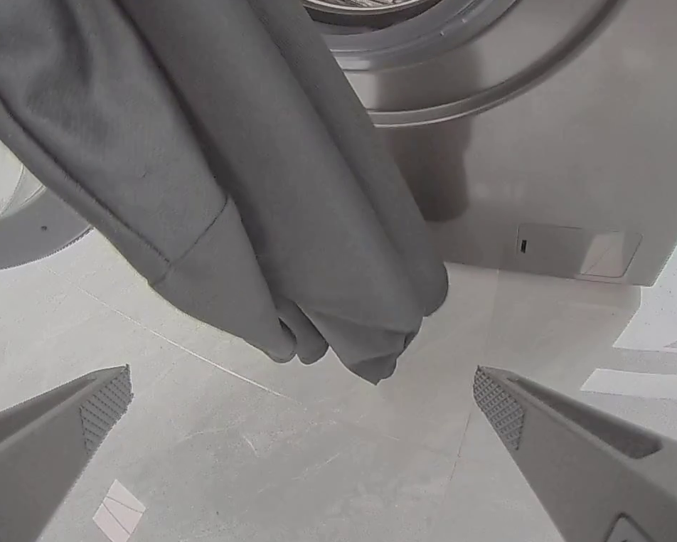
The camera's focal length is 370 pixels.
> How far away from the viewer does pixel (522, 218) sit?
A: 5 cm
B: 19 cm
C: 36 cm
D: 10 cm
C: 36 cm
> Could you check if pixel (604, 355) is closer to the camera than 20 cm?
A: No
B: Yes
A: No
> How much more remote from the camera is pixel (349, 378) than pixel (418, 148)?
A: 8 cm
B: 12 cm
B: 12 cm
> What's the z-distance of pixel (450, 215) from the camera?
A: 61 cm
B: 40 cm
B: 40 cm
